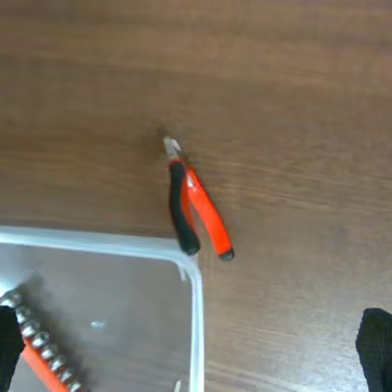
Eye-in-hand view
How far from the camera would you say the bit holder at (42,343) is in mm? -> 308 millimeters
Determine if the bit holder at (42,343) is positioned left of the end effector. (yes/no) -> yes
